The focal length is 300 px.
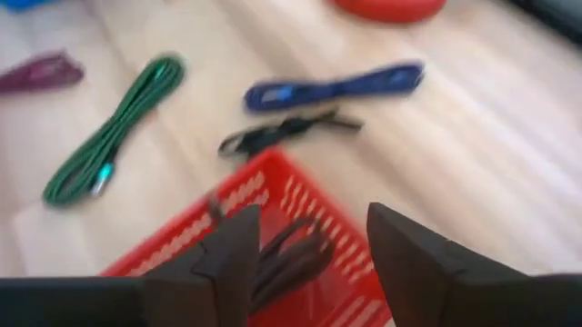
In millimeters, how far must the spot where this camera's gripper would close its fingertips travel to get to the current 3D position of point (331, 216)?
68

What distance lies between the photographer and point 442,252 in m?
0.07

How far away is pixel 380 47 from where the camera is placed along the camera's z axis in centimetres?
30.3

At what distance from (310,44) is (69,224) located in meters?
0.27

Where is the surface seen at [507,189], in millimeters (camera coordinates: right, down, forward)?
(177, 20, 236)

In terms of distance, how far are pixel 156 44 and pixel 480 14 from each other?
354 mm

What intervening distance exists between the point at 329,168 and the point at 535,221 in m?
0.16

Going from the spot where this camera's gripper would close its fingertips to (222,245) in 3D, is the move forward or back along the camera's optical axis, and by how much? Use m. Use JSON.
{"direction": "back", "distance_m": 0.039}

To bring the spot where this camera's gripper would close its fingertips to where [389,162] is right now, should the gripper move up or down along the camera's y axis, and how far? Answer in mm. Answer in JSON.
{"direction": "up", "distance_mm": 21}

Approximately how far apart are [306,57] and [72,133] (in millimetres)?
227

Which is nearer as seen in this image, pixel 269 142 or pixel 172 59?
pixel 269 142

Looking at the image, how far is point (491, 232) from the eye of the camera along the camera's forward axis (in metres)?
0.22

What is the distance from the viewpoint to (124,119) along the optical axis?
0.828 ft

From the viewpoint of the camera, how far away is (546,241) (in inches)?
8.58

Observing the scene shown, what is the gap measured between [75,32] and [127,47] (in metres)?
0.07

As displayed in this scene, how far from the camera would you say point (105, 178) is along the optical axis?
23.5 centimetres

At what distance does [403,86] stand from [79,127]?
294 millimetres

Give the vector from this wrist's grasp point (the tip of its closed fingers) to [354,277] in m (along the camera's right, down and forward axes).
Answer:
(0.032, 0.055, 0.081)

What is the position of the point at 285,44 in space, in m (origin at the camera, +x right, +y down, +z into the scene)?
(-0.003, -0.124, 0.304)

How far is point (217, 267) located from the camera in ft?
0.20

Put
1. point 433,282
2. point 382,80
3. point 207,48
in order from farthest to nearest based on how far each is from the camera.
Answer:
point 207,48 > point 382,80 > point 433,282

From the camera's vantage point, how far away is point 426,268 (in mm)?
69

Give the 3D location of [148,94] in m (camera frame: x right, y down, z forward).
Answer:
(-0.127, -0.064, 0.265)

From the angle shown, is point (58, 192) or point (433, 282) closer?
point (433, 282)

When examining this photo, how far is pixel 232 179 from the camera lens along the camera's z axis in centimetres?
17.6

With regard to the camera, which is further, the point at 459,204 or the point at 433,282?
the point at 459,204

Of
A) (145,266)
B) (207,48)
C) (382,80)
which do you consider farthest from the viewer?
(207,48)
